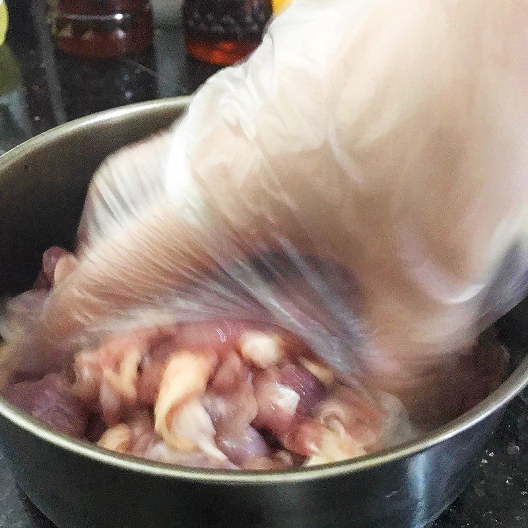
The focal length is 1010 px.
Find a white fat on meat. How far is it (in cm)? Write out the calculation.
Pixel: (180, 394)
Edge pixels: (167, 443), (193, 353)
Apparent size = √((193 − 167)² + (443 − 353)²) = 94 px
Real size ≈ 4.2 cm
Depth = focal length × real size / apparent size = 1010 × 4.2 / 94 = 45.1 cm
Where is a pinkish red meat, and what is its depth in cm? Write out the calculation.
Pixel: (51, 404)
Edge pixels: (14, 385), (87, 424)
Apparent size = √((87 − 14)² + (424 − 385)²) = 83 px
Real size ≈ 3.9 cm
Depth = focal length × real size / apparent size = 1010 × 3.9 / 83 = 47.5 cm
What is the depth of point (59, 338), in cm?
47.6
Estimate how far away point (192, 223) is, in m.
0.421
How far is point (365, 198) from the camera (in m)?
0.399
